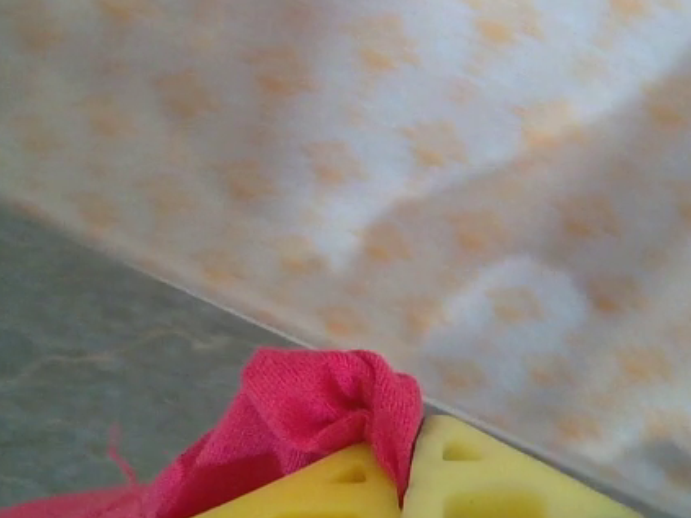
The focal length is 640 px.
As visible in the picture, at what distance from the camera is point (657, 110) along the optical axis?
1.479 ft

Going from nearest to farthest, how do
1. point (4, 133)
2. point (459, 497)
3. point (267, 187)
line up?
point (459, 497) < point (267, 187) < point (4, 133)

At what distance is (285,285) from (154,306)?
0.14m

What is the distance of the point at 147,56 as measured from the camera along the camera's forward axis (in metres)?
0.55

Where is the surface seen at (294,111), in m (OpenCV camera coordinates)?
(-0.042, -0.125, 0.544)

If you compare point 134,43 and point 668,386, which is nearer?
point 134,43

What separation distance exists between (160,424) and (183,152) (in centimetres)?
24.9

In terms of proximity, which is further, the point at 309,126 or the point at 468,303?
the point at 468,303

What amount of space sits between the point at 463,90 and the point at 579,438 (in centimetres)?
43.5

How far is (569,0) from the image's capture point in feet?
1.37

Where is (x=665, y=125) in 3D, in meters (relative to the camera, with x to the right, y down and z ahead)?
(0.239, -0.100, 0.456)

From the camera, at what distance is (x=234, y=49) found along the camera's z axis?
1.712 ft

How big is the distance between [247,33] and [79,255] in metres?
0.32

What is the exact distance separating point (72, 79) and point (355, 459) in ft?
1.95

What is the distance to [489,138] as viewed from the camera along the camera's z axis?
50.6 cm

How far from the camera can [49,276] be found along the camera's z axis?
0.67 metres

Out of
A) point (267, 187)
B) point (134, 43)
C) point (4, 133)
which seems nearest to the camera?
point (134, 43)

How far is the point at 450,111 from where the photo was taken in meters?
0.50

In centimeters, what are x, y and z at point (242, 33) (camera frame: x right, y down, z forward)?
(-8.2, -18.0, 51.0)

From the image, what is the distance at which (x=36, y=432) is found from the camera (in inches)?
22.37

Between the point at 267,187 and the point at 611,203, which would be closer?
the point at 611,203

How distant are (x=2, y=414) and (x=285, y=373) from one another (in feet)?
1.83

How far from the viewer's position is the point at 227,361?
667 mm
